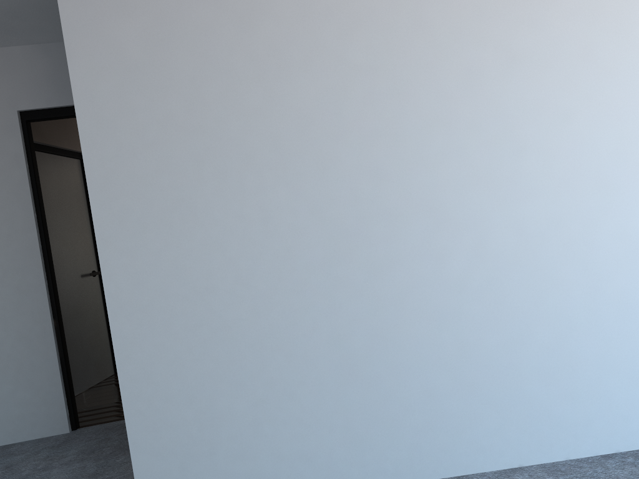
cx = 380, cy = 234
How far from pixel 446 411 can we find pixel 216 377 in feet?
3.05

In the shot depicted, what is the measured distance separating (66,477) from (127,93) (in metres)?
2.00

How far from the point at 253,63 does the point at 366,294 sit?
1.02 metres

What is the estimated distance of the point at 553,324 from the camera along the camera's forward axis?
220 centimetres

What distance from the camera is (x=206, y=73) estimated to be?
2.17m

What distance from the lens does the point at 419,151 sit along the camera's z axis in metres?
2.18

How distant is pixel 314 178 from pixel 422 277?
1.92 feet

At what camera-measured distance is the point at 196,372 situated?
2194 millimetres

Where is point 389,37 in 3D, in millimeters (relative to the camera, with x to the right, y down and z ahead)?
(37, -775, 2166)

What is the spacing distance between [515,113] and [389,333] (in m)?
1.01

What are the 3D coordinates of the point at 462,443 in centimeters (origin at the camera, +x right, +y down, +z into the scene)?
(33, 84, 221)

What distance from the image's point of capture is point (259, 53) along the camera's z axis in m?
2.17

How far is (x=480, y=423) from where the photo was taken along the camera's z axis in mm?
2204

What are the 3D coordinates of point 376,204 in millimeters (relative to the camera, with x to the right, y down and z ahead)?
(-13, -116, 2183)

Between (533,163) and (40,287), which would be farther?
(40,287)

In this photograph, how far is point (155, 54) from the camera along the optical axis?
7.10ft

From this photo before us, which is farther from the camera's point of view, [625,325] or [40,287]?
[40,287]

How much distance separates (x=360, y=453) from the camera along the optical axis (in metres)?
2.20

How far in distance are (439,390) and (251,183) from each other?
1116 millimetres

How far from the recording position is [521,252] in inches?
86.2
